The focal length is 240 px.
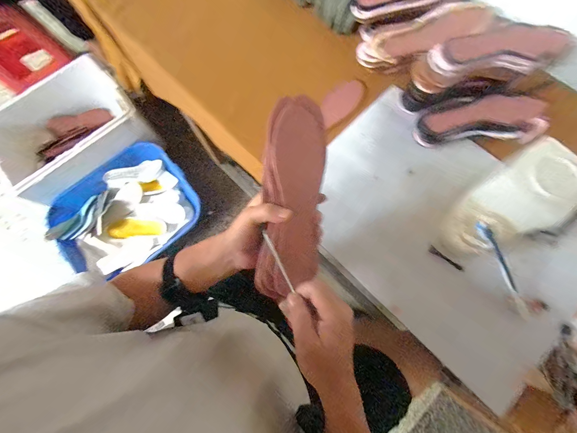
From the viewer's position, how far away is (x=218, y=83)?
963 millimetres

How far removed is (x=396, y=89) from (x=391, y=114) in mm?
62

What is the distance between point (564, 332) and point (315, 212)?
0.464 meters

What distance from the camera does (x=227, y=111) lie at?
1055 millimetres

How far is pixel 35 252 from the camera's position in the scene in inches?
49.55

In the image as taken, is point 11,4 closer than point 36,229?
Yes

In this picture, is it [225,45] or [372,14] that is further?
[225,45]

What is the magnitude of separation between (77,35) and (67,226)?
0.938m

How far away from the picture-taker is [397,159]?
493 millimetres

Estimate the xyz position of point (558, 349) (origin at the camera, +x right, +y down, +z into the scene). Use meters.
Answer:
(0.441, 0.218, 0.399)

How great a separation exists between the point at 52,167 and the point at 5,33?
67.9cm

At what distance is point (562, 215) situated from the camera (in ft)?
1.153

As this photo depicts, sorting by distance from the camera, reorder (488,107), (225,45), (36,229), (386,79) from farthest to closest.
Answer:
(36,229), (225,45), (386,79), (488,107)

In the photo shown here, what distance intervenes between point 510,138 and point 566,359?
397mm

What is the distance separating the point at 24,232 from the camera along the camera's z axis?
1206mm

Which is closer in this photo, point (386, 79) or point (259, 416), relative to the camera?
point (259, 416)

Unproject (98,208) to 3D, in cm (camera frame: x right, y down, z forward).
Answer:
(-83.9, -3.3, 108.1)

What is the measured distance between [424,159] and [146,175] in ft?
3.725

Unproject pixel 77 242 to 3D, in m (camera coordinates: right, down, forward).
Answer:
(-0.917, 0.114, 1.058)

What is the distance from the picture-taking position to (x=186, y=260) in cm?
36.6

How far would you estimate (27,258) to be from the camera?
4.128ft

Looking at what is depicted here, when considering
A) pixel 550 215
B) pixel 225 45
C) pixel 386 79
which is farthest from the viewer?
pixel 225 45

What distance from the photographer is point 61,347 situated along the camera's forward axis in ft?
0.755
